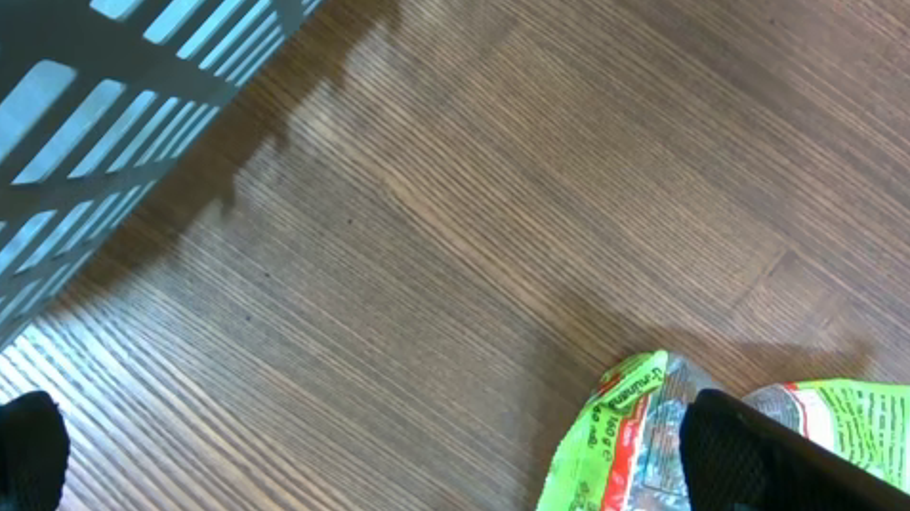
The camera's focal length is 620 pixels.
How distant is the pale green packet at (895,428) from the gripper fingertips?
about 28.9 cm
